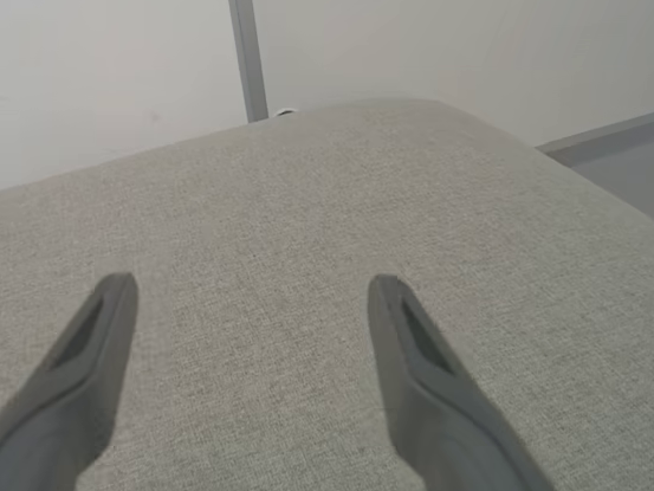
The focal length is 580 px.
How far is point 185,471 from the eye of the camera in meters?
0.200

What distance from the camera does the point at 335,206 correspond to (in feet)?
1.098

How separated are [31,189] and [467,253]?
297 mm

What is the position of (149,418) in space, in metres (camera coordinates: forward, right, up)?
(0.217, -0.068, -0.066)

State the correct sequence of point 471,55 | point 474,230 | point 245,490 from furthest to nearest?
1. point 471,55
2. point 474,230
3. point 245,490

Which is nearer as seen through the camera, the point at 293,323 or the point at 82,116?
the point at 293,323

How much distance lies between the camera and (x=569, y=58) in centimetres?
85.0

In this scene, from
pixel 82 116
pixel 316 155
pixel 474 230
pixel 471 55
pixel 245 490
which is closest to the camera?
pixel 245 490

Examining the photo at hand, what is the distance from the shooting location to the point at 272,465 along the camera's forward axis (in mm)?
203

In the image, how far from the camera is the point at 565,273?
0.285 metres

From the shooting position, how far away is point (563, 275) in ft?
0.931

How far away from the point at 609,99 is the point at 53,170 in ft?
2.608

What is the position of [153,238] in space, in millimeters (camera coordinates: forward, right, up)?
(313, -96, 4)

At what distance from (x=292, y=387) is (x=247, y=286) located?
0.065 metres

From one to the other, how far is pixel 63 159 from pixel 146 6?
0.174 m

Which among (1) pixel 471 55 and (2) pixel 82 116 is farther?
(1) pixel 471 55

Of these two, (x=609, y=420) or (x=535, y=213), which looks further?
(x=535, y=213)

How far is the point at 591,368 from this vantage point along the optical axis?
23.7 cm

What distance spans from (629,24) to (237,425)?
2.869ft

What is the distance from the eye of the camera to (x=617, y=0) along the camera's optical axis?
32.75 inches

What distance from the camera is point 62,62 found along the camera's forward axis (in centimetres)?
52.3

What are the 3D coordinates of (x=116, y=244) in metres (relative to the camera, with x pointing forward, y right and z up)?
(0.310, -0.116, 0.001)

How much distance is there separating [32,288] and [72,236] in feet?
0.157
